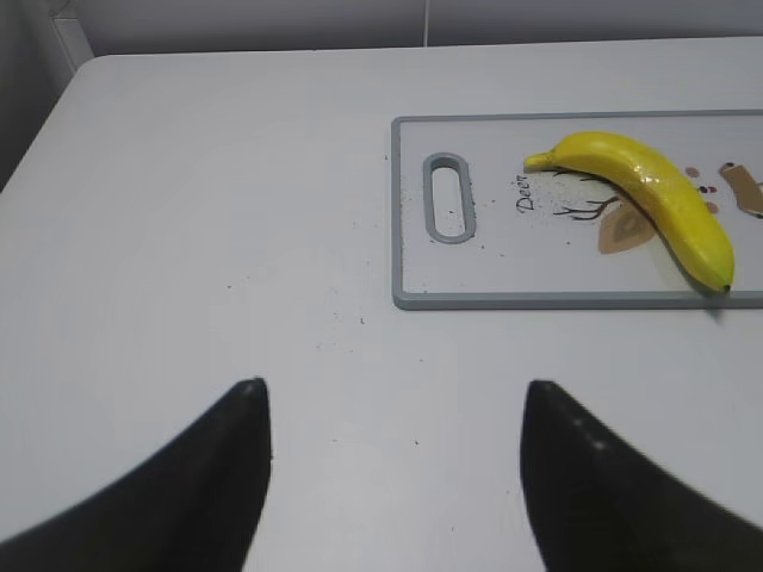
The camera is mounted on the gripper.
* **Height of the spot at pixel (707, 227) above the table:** 36 millimeters
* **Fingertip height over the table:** 227 millimeters
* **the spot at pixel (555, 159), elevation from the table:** 22 millimeters
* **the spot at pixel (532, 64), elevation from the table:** 0 millimeters
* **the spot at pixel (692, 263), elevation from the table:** 23 millimeters
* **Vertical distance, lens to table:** 339 millimeters
